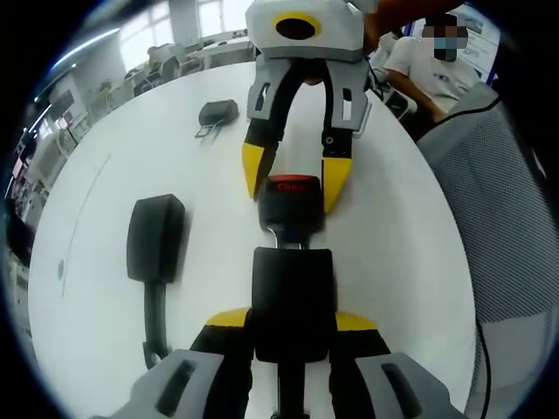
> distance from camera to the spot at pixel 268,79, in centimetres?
11.7
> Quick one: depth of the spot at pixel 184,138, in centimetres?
21.7
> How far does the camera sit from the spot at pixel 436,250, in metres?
0.143
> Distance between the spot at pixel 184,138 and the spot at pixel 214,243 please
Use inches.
7.2
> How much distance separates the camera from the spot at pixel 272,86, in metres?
0.119
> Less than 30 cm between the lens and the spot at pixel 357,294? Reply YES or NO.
YES.
